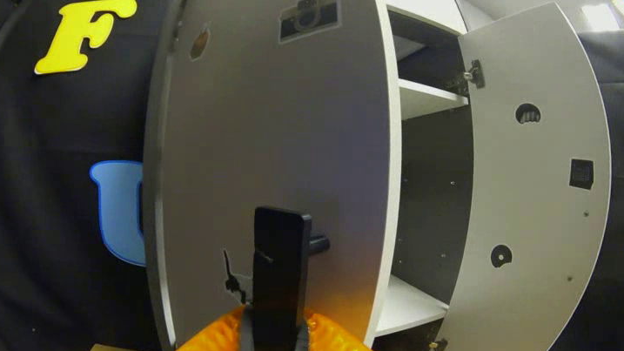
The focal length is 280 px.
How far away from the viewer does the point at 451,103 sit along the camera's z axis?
0.477 meters

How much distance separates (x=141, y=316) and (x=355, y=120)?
0.836 meters

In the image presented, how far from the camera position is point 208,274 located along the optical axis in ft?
0.684

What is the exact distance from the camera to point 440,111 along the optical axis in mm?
540

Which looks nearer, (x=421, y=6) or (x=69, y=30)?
(x=421, y=6)

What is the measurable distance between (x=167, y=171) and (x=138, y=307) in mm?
628

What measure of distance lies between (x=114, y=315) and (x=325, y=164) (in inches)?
33.15

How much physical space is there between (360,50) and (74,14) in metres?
0.941

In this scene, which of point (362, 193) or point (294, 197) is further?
point (294, 197)

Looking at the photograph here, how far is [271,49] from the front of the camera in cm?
16.4

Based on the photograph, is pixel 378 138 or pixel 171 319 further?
pixel 171 319

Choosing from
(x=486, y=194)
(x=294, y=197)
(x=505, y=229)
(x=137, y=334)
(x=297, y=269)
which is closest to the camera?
(x=297, y=269)

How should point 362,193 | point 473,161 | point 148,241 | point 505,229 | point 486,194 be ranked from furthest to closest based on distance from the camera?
point 473,161
point 486,194
point 505,229
point 148,241
point 362,193

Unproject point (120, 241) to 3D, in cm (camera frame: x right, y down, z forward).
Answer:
(-48.6, 19.3, 57.2)

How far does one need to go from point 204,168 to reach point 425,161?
0.520 meters

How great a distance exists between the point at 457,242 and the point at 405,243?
0.191 m

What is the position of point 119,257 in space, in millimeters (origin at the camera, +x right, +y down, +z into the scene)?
(-496, 244, 571)

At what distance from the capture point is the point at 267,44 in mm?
166

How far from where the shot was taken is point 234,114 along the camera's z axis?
0.187 meters

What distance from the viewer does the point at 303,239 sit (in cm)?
10.4

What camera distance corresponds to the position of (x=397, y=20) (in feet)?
1.426

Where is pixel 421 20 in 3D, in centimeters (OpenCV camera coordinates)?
(22.0, -32.8, 42.0)

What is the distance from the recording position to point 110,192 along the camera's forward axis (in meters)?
0.561
